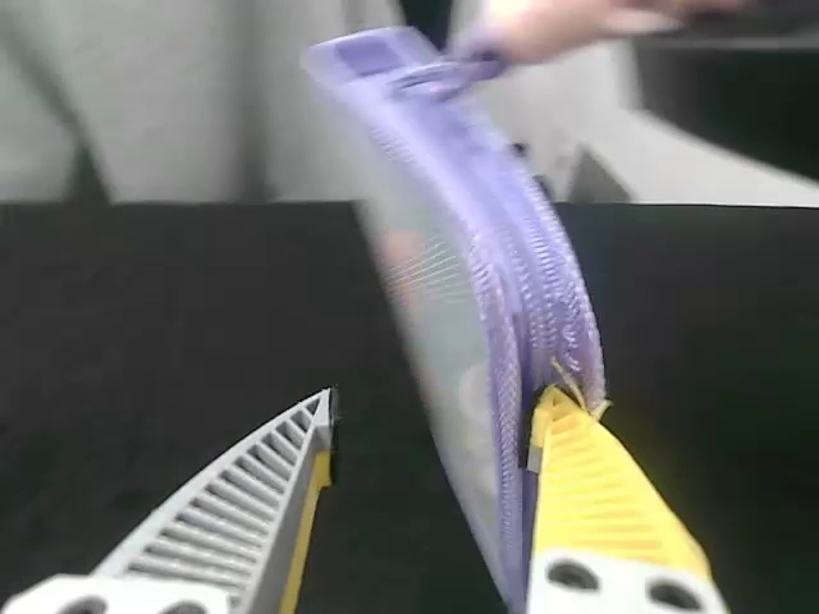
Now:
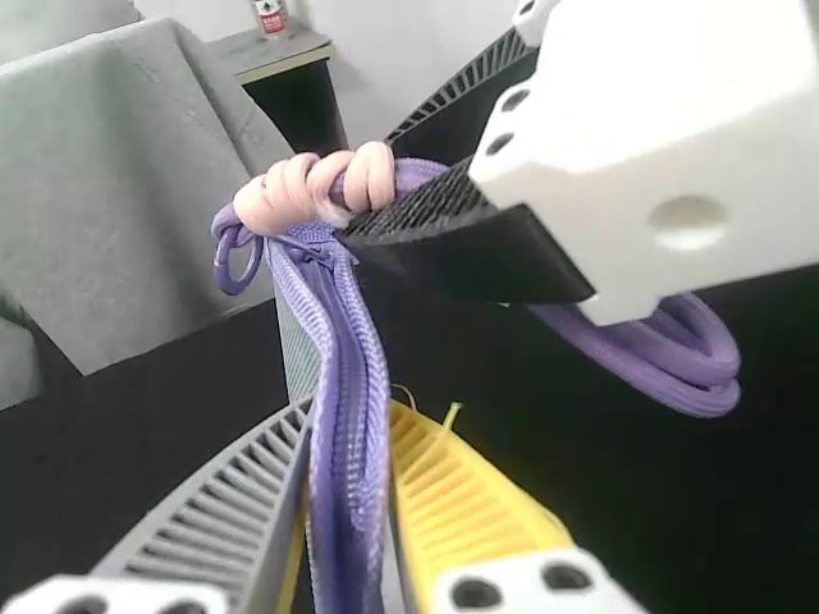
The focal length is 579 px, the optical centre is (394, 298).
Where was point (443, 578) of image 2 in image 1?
on the gripper
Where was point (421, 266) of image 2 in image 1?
moved
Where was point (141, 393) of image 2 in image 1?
[171, 234]
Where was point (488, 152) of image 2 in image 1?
moved
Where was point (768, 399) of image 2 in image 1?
out of view
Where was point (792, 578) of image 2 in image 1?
out of view
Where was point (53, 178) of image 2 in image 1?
out of view
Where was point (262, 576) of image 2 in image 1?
on the gripper
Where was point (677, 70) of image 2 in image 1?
out of view
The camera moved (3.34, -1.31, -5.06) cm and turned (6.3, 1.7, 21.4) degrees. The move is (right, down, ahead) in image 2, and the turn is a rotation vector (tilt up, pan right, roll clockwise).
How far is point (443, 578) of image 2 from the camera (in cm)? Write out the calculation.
In image 1: it moves with the camera, so can't triangulate
Estimated depth ~ 7.5 cm
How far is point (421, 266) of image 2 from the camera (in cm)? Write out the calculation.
In image 1: it moved, so can't triangulate
Estimated depth ~ 12.8 cm
